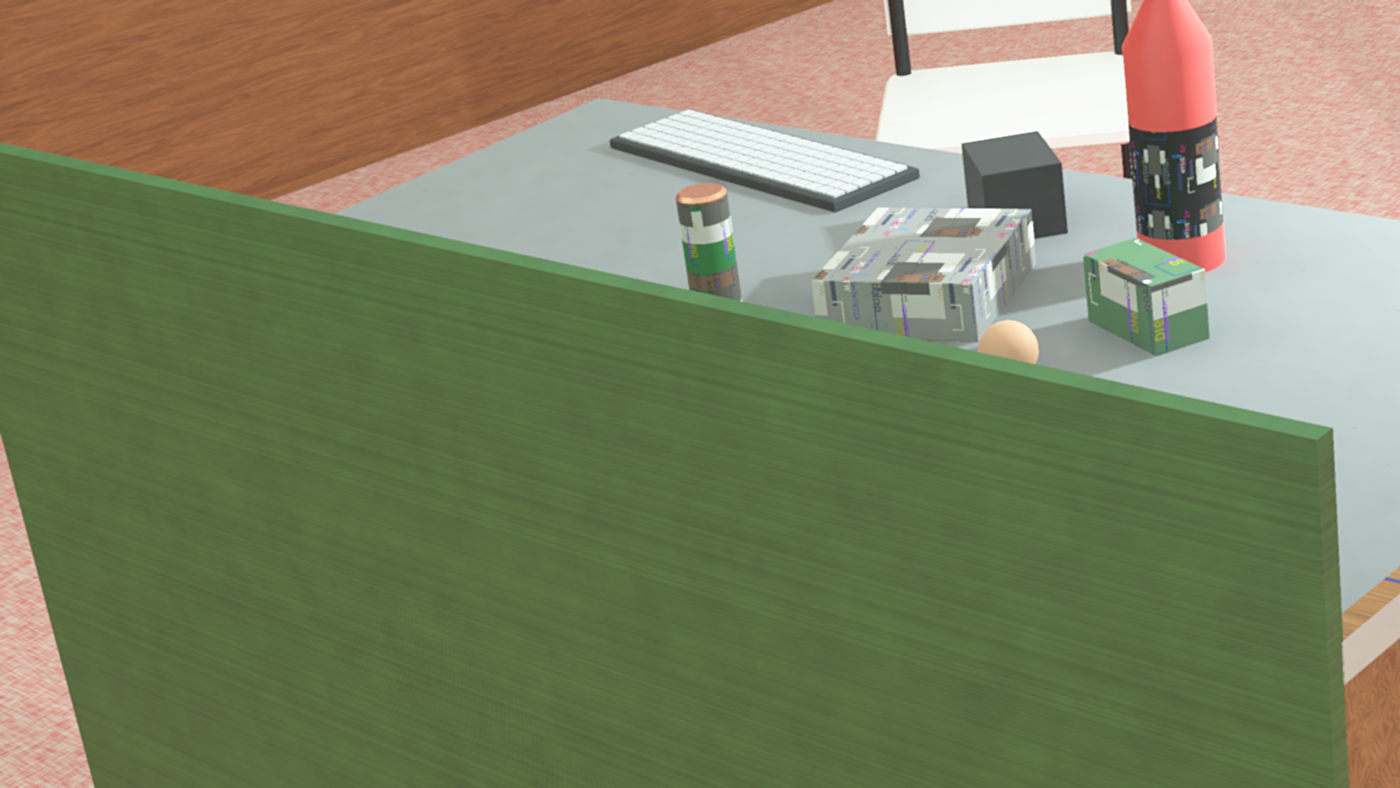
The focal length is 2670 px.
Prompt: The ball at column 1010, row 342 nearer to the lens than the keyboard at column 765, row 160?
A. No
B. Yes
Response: B

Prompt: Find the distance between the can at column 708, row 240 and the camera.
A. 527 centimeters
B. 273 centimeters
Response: B

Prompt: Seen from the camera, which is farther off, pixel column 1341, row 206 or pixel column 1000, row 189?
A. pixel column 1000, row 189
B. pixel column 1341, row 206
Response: B

